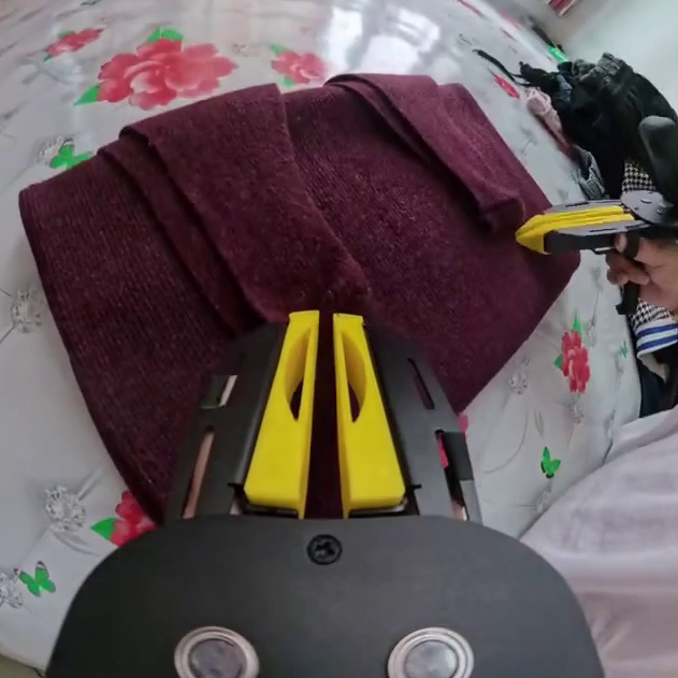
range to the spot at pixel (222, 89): 7.6in.
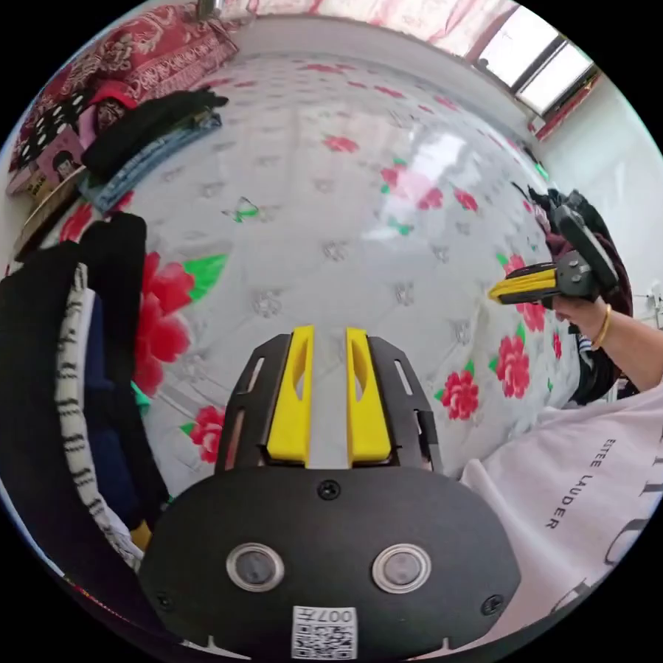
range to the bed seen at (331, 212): 10.3in.
